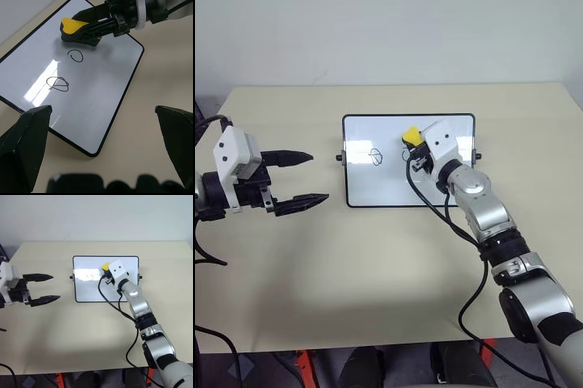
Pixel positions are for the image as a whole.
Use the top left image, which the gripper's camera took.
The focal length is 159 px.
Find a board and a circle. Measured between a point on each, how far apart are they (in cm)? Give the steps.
Board: pixel (95, 100), depth ≈ 26.1 cm
Circle: pixel (75, 56), depth ≈ 27.3 cm
Difference across the image ≈ 8.4 cm
Depth difference = 27.3 - 26.1 = 1.2 cm
Total distance = √(difference across the image² + depth difference²) = √(8.4² + 1.2²) = 8.5 cm
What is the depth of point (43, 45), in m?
0.253
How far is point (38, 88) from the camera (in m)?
0.229
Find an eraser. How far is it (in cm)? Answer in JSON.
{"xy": [73, 28], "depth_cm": 25.1}
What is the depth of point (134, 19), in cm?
24.3
